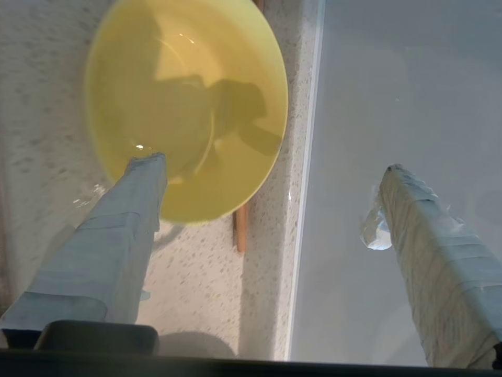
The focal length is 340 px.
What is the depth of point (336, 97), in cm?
25.2
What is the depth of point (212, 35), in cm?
19.7
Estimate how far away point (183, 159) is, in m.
0.216
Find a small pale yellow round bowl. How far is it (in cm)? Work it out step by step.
Location: (185, 81)
Edges: (86, 111), (286, 111)
Span in pixels = 286 − 86 = 200 px
Actual span ≈ 11.9 cm
Distance from the camera = focal length × actual span ÷ span in pixels = 340 × 11.9 ÷ 200 = 20.2 cm
